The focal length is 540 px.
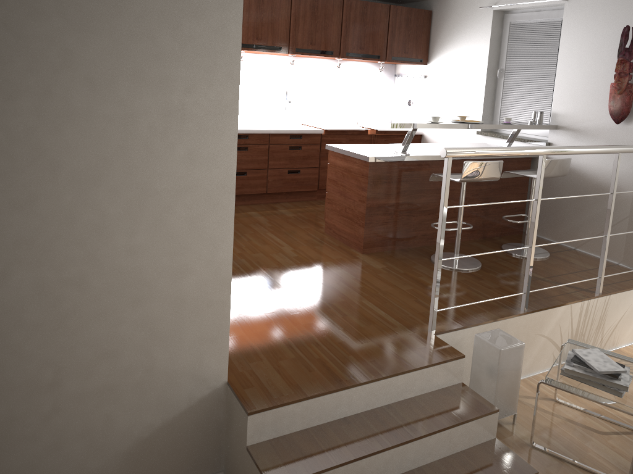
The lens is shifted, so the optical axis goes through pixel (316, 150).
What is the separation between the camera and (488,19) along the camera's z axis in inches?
222

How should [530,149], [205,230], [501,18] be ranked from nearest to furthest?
1. [205,230]
2. [530,149]
3. [501,18]

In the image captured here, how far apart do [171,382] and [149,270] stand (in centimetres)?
52

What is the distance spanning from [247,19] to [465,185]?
266 cm

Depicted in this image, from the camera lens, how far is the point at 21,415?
2041 mm

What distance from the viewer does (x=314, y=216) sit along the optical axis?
5.37m

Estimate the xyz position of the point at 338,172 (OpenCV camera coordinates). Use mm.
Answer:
(187, 188, 4613)

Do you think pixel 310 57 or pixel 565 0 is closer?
pixel 565 0

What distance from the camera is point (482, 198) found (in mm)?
4863

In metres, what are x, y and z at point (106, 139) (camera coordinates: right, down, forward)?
(-0.79, -0.04, 2.04)

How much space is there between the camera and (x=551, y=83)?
5.16m

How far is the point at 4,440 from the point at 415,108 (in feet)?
18.0

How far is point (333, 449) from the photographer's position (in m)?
2.26

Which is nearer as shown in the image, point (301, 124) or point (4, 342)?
point (4, 342)

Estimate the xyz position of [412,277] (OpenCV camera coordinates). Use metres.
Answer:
(0.69, 0.91, 3.87)

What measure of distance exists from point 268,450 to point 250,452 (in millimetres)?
74

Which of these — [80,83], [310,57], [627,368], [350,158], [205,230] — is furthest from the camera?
[310,57]

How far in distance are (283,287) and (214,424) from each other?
3.88ft

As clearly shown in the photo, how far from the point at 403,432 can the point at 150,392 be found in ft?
3.65

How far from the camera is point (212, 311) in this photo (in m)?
2.35

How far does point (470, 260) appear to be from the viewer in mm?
4267

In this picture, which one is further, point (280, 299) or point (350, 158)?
point (350, 158)

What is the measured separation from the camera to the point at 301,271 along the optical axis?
151 inches
